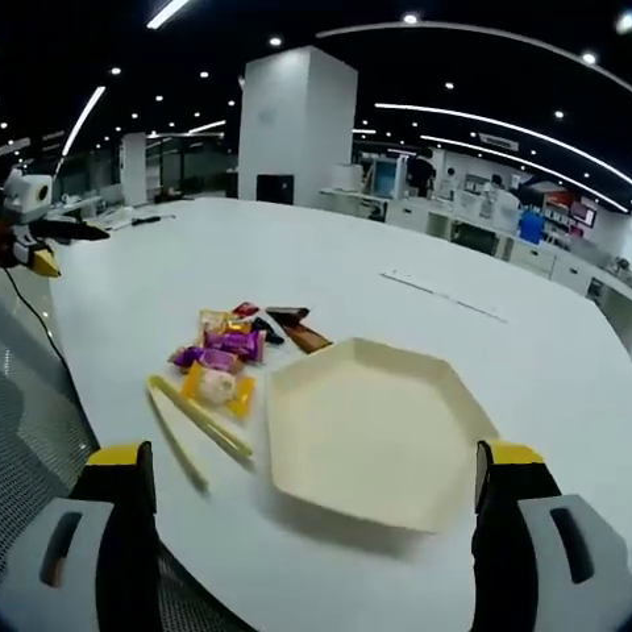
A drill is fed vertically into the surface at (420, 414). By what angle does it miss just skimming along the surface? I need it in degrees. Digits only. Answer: 90
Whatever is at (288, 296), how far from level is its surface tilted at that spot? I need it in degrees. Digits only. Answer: 0
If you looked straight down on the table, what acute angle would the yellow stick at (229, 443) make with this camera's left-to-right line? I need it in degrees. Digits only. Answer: 31
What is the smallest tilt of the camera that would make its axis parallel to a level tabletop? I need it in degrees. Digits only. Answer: 30
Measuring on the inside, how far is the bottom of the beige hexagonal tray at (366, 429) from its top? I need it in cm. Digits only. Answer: 2.4
